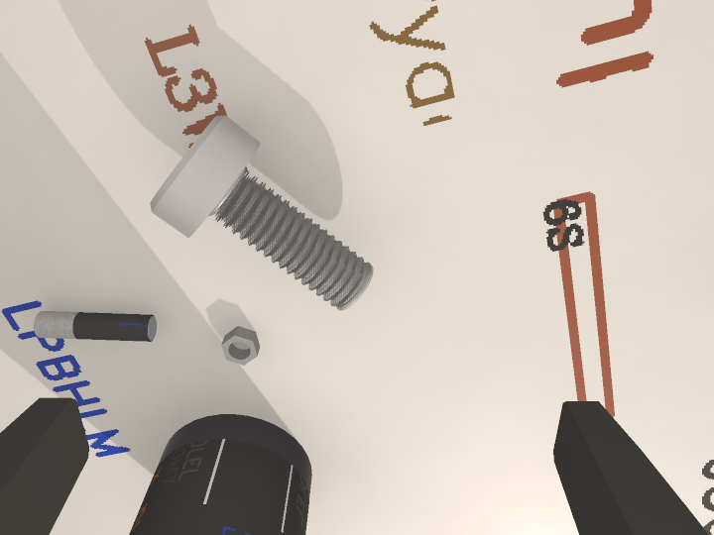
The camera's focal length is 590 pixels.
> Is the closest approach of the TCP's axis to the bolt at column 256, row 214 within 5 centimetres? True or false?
true
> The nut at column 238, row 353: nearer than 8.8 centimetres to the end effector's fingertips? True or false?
false
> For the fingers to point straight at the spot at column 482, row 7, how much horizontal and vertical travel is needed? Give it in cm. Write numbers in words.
five centimetres to the right and eight centimetres up
